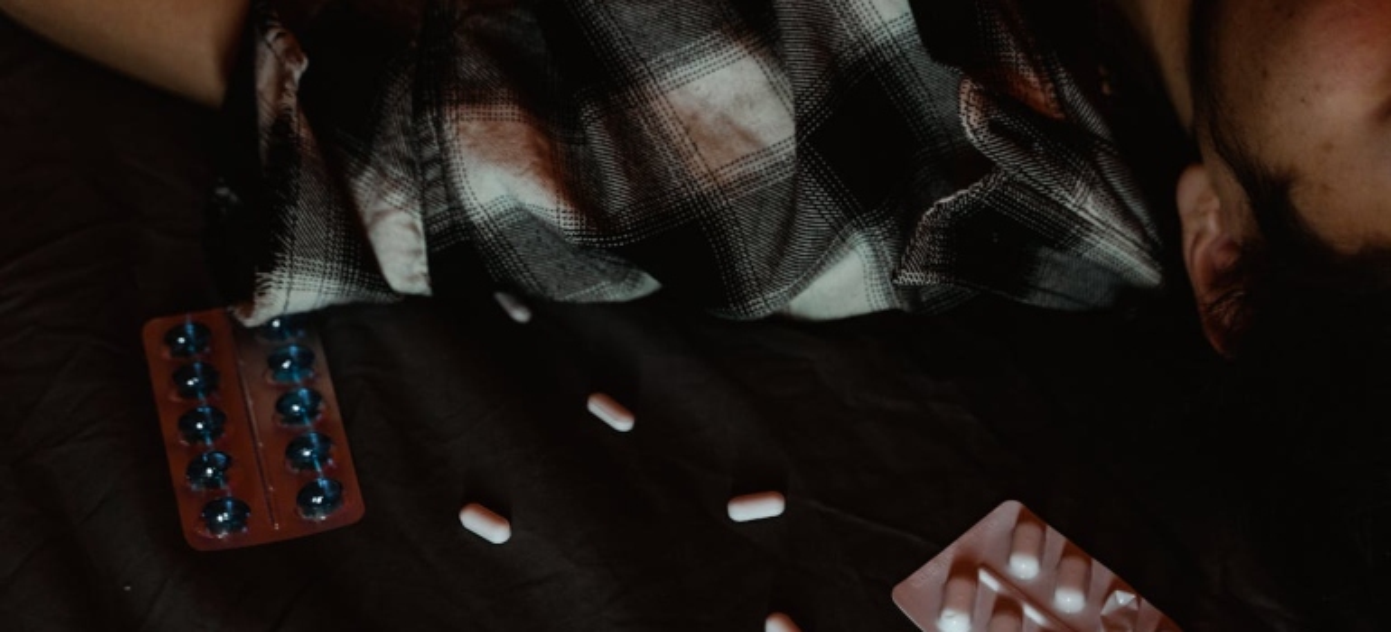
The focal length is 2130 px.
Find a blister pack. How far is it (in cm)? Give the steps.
Location: (250, 430)
Opposite edges: (194, 315), (300, 535)
Apparent size = √((300 - 194)² + (535 - 315)²) = 244 px
Physical size ≈ 8.1 cm
Distance from the camera = focal length · physical size / apparent size = 2130 · 8.1 / 244 = 70.7 cm
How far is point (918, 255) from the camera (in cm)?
71.5
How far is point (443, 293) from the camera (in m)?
0.74
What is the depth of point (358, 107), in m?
0.73
